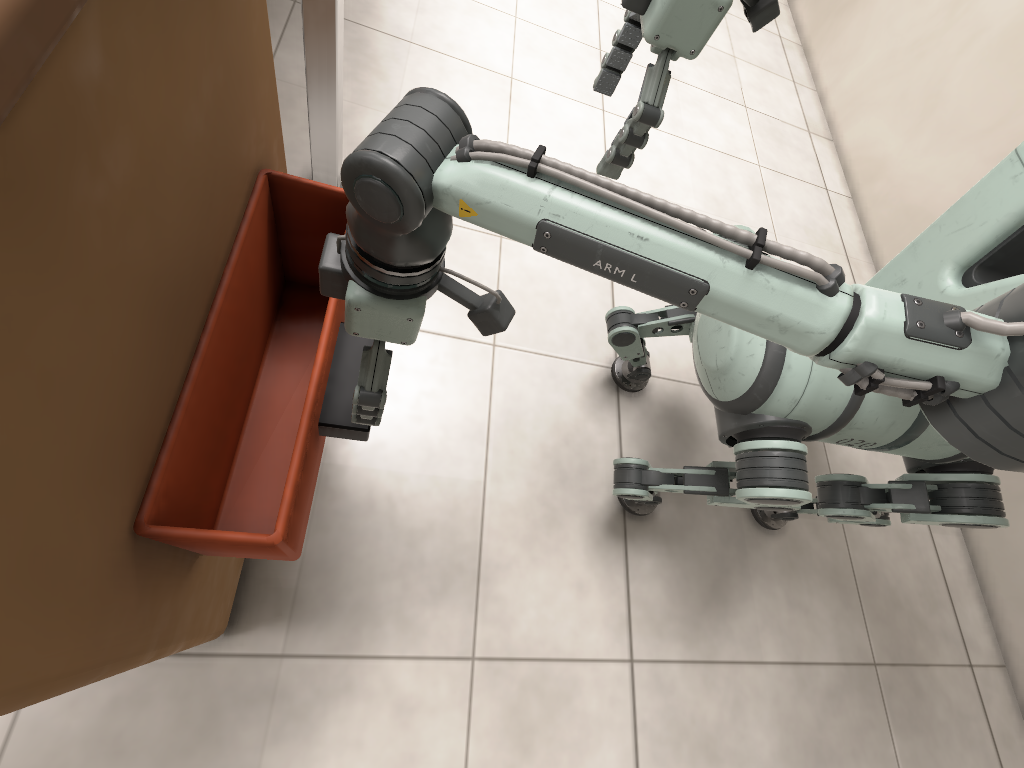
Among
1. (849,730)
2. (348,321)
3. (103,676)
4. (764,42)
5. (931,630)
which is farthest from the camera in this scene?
(764,42)

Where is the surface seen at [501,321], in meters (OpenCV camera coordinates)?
(-0.008, -0.045, 0.350)

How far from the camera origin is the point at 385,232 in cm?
26.2

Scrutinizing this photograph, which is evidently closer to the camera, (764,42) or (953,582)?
(953,582)

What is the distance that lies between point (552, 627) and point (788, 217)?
1.50 meters

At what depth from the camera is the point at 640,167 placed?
1458 mm

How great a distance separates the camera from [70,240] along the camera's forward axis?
0.745 feet

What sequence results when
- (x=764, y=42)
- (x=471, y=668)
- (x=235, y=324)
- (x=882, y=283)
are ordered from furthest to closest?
1. (x=764, y=42)
2. (x=471, y=668)
3. (x=882, y=283)
4. (x=235, y=324)

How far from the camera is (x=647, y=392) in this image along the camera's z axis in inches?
44.89

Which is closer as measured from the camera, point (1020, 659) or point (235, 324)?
point (235, 324)

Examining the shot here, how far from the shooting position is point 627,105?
5.118 feet

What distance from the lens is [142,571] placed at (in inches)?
14.75

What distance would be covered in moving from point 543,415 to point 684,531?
15.30 inches

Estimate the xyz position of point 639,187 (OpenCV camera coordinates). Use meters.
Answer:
(0.375, -0.577, 1.420)

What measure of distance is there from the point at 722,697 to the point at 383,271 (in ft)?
3.37

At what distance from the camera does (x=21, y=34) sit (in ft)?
0.51

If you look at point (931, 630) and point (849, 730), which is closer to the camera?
point (849, 730)

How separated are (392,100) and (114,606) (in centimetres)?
126.4

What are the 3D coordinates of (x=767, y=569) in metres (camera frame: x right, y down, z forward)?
(0.559, 0.406, 1.058)

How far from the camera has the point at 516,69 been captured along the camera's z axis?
1.45m

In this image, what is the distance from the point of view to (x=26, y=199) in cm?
19.7

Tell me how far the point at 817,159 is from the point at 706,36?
182.0cm

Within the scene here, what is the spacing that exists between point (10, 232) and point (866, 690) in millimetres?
1443
